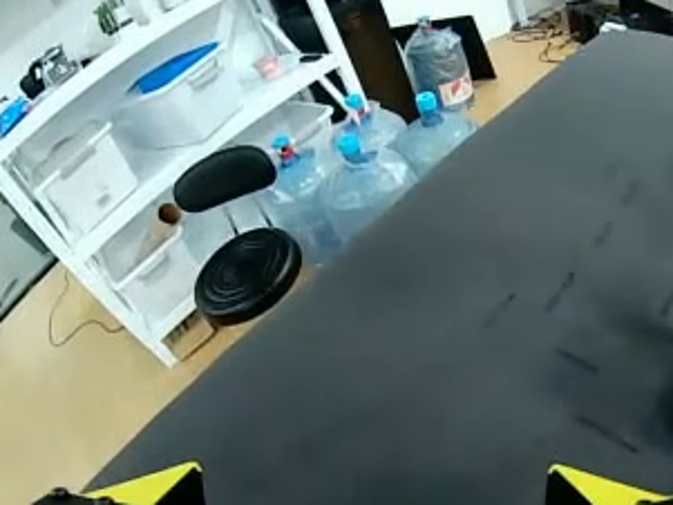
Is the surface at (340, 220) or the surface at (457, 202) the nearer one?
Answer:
The surface at (457, 202) sits closer.
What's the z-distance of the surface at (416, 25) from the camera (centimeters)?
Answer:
The camera is 198.6cm from the surface at (416, 25).
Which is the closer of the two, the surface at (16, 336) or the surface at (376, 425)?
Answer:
The surface at (376, 425) is the nearer one.
